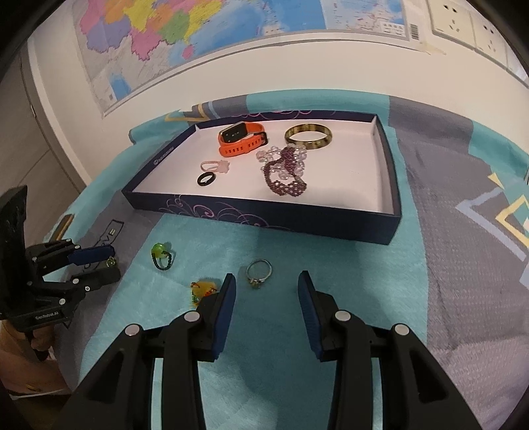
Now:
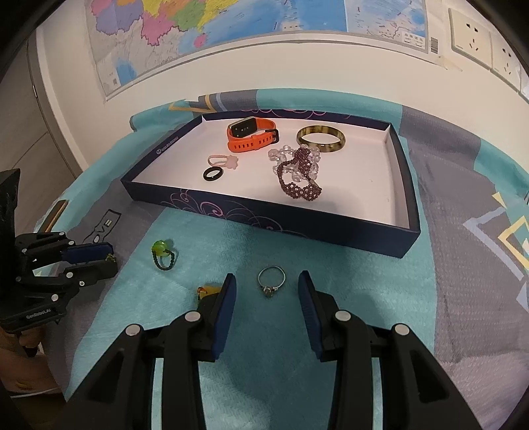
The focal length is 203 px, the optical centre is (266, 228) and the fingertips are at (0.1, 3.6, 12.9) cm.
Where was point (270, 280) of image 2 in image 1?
[257, 272]
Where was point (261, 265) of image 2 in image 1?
[249, 259]
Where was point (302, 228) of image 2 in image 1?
[287, 223]
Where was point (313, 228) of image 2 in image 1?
[296, 221]
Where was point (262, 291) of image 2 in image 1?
[249, 283]
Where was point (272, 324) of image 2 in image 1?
[266, 319]
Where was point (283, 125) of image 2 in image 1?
[272, 127]
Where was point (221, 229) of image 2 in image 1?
[213, 229]
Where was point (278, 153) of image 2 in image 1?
[266, 154]
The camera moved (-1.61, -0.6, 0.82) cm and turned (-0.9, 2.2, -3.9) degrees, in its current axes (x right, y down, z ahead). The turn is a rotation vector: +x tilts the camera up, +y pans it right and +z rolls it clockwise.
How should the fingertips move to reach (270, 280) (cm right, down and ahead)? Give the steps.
Same point in image 1: (257, 272)
Lens distortion: small
Without the rotation = (257, 272) rotated by (0.9, -2.2, 3.9) degrees = (246, 268)
Disparity in x = 246 - 270 = -24 px
Pixels from centre = 246 - 266 = -20 px
Depth = (focal length * move right - pixels from centre * move ahead) / disparity = (203 * (-1.61) - (-20) * 0.82) / (-24) = (-326.83 - (-16.4)) / (-24) = -310.43 / (-24) = 12.9 cm
Right of the camera = (x - centre x) * depth / focal length = (270 - 266) * 12.9 / 203 = 0.3 cm
Down from the camera = (y - centre y) * depth / focal length = (280 - 228) * 12.9 / 203 = 3.3 cm
Offset = (right, down, depth) - fingertips = (0.3, 3.3, 12.9) - (0.1, 3.6, 12.9) = (0.2, -0.3, 0.0) cm
Between the fingers? yes
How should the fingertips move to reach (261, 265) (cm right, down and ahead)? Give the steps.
Same point in image 1: (249, 259)
Lens distortion: small
Without the rotation = (249, 259) rotated by (0.9, -2.2, 3.9) degrees = (239, 254)
Disparity in x = 239 - 261 = -22 px
Pixels from centre = 239 - 266 = -27 px
Depth = (focal length * move right - pixels from centre * move ahead) / disparity = (203 * (-1.61) - (-27) * 0.82) / (-22) = (-326.83 - (-22.14)) / (-22) = -304.69 / (-22) = 13.8 cm
Right of the camera = (x - centre x) * depth / focal length = (261 - 266) * 13.8 / 203 = -0.3 cm
Down from the camera = (y - centre y) * depth / focal length = (265 - 228) * 13.8 / 203 = 2.5 cm
Offset = (right, down, depth) - fingertips = (-0.3, 2.5, 13.8) - (0.1, 3.6, 12.9) = (-0.4, -1.1, 0.9) cm
Between the fingers? maybe
